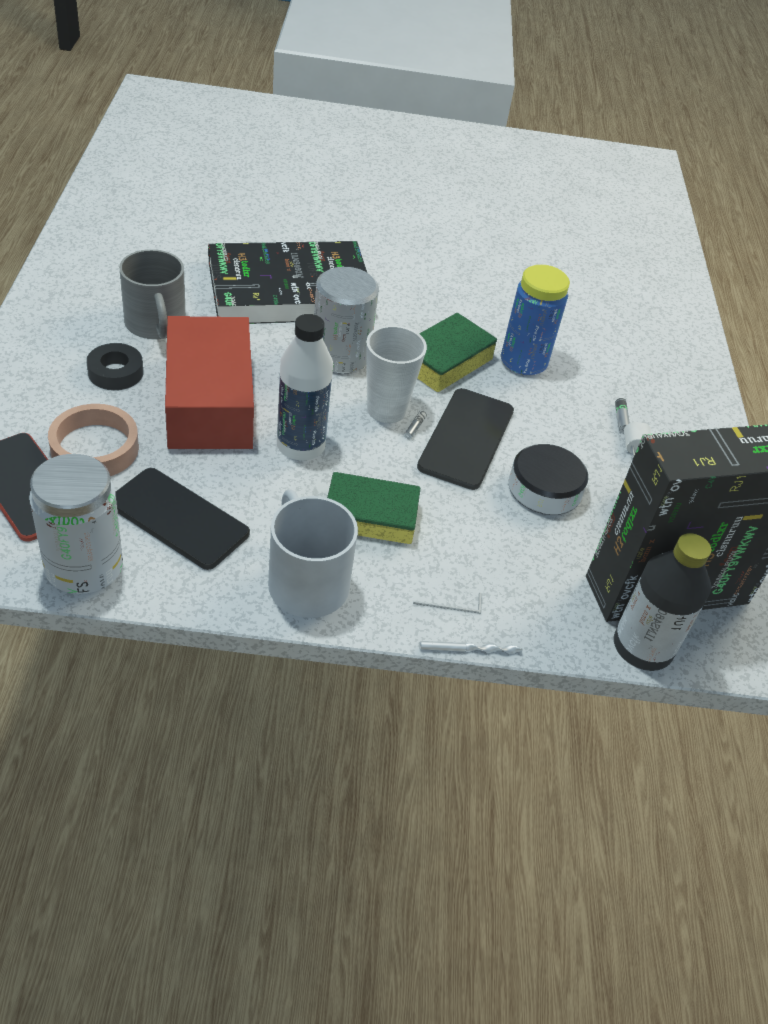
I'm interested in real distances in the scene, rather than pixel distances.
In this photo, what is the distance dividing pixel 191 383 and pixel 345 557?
0.988 ft

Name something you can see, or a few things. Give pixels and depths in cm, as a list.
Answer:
- can (548, 479): 112.6 cm

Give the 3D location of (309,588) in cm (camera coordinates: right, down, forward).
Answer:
(-7.1, 7.2, 97.2)

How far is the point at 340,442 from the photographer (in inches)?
46.43

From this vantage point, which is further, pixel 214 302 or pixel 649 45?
pixel 649 45

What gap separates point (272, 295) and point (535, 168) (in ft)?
1.97

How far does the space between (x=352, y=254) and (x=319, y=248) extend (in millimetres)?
45

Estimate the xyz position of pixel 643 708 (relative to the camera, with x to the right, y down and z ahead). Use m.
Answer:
(0.486, 0.368, 1.923)

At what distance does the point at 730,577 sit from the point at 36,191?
2454 mm

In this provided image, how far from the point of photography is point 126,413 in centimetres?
113.7

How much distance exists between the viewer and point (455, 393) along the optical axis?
124.8 cm

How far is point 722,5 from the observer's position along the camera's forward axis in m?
4.43

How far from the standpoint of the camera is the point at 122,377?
3.889ft

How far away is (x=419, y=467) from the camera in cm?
115.7

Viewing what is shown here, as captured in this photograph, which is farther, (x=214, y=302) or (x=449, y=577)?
(x=214, y=302)

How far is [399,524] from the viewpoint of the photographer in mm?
1065

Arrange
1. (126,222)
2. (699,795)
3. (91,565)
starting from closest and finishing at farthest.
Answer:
(91,565) < (126,222) < (699,795)

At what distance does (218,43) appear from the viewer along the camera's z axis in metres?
3.63
